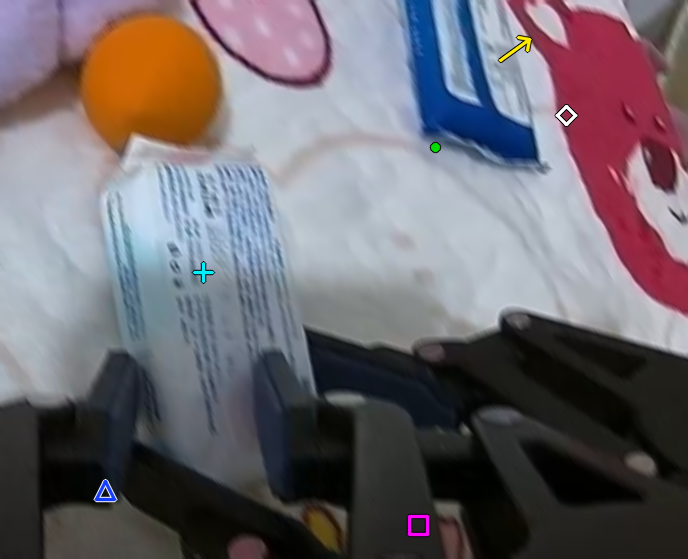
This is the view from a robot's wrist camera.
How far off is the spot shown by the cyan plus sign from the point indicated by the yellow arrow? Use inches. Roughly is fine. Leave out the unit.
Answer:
11
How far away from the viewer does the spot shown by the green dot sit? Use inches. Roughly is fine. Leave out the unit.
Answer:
12
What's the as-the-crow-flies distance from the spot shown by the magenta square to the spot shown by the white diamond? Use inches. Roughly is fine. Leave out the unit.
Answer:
13
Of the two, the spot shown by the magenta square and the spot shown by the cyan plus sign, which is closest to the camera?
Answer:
spot shown by the magenta square
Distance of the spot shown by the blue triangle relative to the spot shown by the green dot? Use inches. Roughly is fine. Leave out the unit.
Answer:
9
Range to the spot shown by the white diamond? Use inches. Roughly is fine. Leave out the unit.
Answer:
15
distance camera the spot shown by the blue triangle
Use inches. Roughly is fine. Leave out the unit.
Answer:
4
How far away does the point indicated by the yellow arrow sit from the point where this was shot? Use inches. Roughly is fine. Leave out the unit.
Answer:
15
